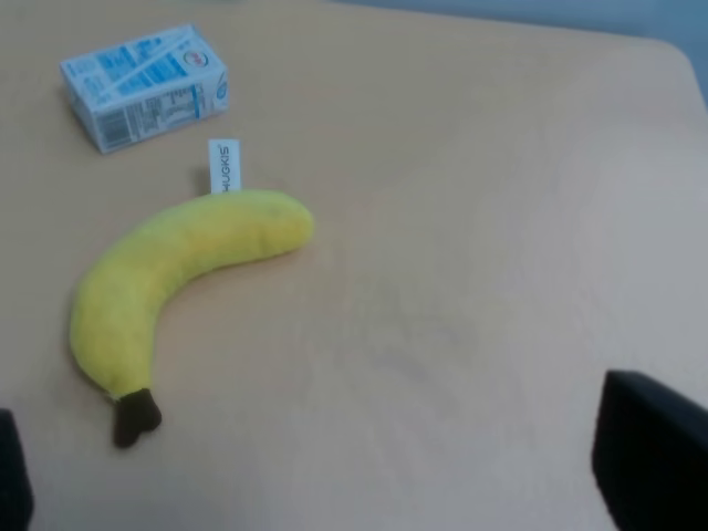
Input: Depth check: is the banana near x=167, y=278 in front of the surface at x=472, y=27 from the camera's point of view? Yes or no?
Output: yes
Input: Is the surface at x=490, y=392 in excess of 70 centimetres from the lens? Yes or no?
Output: no
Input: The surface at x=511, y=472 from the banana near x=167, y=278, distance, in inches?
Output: 9.0
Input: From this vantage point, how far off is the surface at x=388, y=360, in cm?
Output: 41.0
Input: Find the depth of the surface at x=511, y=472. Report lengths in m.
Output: 0.377
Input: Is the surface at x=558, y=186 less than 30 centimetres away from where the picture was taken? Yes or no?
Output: no
